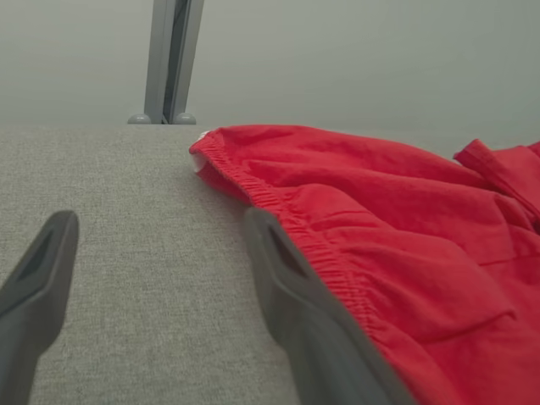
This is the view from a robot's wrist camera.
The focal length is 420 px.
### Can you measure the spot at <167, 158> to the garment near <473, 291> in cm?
21.4 cm or so.

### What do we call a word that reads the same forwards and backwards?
It is called a palindrome.

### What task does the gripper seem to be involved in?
Handling a piece of clothing

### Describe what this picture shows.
A dark two-fingered gripper is held over a grey surface beside a crumpled piece of red fabric with a gathered edge.

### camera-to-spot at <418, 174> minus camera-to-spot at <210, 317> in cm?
11.0 cm farther.

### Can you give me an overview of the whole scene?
Crumpled red cloth with a gathered band lies across the right side of a grey, textured surface. Two dark gripper fingers reach in from the bottom of the view. Behind the surface there is a plain pale background with grey metal uprights.

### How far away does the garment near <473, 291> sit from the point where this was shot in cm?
Around 18.5 cm.

